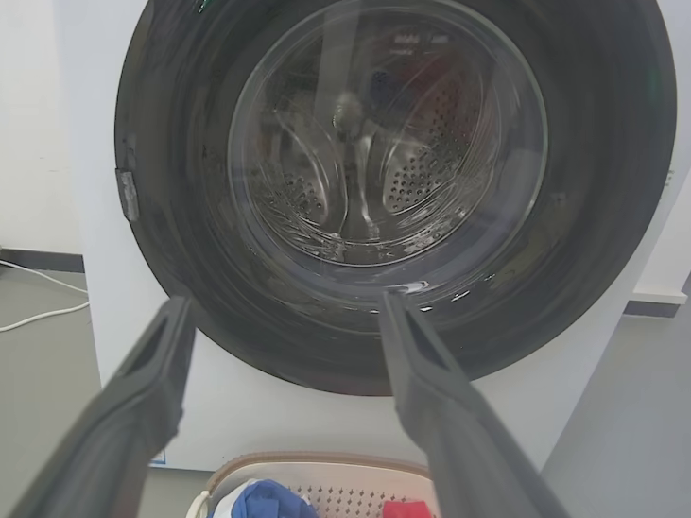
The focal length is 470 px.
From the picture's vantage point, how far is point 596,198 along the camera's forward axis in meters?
0.442

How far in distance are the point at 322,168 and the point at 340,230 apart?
0.073m

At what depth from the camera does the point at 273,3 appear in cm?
37.2

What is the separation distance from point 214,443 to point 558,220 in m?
0.498

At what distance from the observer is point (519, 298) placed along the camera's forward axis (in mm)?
488

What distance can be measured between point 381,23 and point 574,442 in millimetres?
774

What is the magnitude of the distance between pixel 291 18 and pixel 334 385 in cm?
36.9

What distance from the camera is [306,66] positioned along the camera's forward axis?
0.425 m

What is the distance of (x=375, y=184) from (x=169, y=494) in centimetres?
51.0

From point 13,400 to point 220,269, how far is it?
1.864ft

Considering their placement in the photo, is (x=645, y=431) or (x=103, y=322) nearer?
(x=103, y=322)

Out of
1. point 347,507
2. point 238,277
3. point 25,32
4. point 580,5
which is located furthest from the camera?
point 25,32

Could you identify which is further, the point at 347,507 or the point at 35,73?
the point at 35,73

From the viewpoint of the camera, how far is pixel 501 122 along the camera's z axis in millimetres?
454

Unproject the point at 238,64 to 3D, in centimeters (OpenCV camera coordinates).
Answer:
(-9.3, -16.8, 39.8)

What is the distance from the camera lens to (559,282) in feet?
1.563

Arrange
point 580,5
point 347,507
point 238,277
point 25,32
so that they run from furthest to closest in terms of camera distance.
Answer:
point 25,32, point 347,507, point 238,277, point 580,5

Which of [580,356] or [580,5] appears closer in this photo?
[580,5]

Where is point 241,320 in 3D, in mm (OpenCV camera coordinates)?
(-111, 66, 483)

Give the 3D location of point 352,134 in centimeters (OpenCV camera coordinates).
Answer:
(0.5, -12.5, 47.3)

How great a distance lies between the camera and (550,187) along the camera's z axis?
0.452m

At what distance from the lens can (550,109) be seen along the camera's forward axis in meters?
0.424

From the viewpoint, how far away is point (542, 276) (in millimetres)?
479
